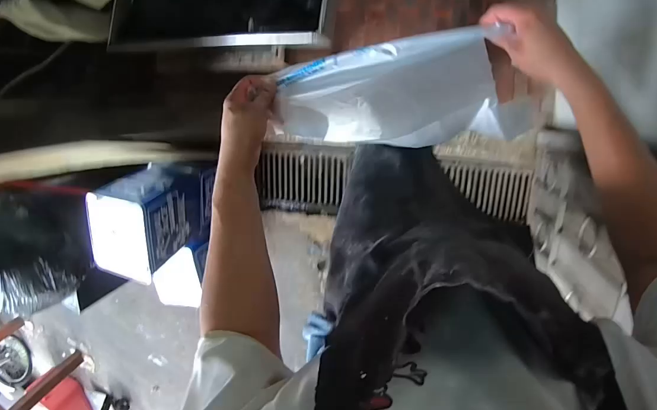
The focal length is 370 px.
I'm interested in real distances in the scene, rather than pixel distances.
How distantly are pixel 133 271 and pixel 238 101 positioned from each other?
768mm

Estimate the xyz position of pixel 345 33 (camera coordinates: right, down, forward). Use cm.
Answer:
(4.3, -60.2, 118.8)

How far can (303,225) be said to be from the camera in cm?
151.6

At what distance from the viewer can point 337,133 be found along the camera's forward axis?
585mm

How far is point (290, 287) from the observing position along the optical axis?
5.264 ft

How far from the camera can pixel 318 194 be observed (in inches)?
58.25

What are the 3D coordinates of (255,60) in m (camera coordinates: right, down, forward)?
(-0.193, -0.358, 0.858)

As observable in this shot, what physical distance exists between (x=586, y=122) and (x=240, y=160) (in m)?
0.408

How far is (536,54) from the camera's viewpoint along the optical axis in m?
0.321

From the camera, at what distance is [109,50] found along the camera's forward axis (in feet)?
2.639

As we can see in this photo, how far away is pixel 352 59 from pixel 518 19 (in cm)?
20.9

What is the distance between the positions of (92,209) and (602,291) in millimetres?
1380

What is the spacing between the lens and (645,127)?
0.501 meters

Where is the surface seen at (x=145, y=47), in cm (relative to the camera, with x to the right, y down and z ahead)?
(-48.7, -39.2, 79.5)

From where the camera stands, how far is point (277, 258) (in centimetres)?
159.5

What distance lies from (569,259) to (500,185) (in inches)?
23.73

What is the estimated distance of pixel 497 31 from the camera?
0.361 m
